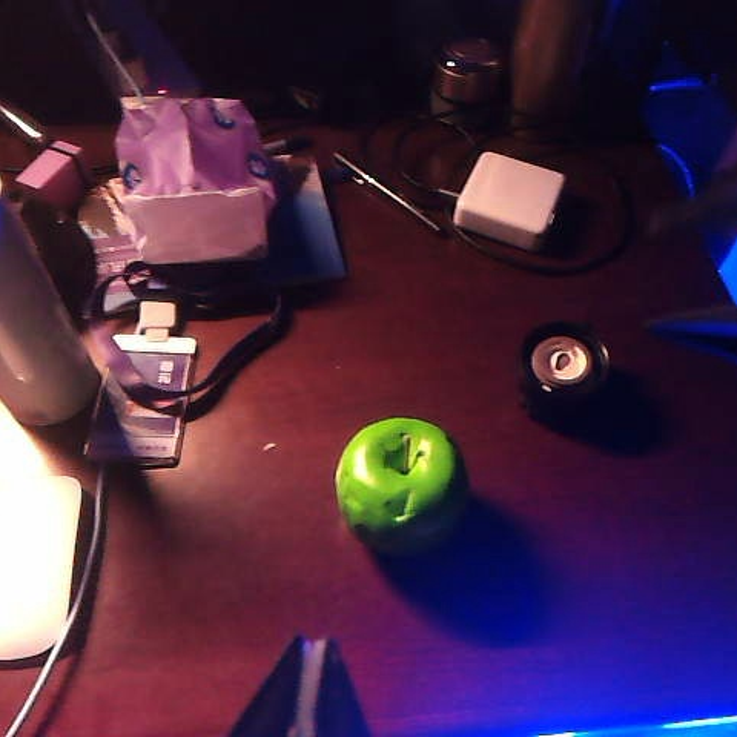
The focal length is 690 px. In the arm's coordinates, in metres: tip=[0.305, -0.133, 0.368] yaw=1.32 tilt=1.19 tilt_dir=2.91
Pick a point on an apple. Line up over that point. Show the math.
Apple: at (401, 485)
Where the gripper would land: below the image
Gap right in the image ≈ 0.012 m
Gap up in the image ≈ 0.168 m
Image right, in the arm's axes = (cos(yaw), sin(yaw)) = (cos(1.32), sin(1.32)) = (0.248, 0.969)
Image up, in the arm's axes = (-sin(yaw), cos(yaw)) = (-0.969, 0.248)
Move = gap right · image right + gap up · image up = 0.012 · (0.248, 0.969) + 0.168 · (-0.969, 0.248) = (-0.160, 0.053) m
New position = tip + move = (0.305, -0.133) + (-0.160, 0.053) = (0.145, -0.080) m
Length of the move = √((-0.160)² + 0.053²) = 0.169 m
Lined up to begin with (within 0.02 m)? 0.169 ≥ 0.02, so no
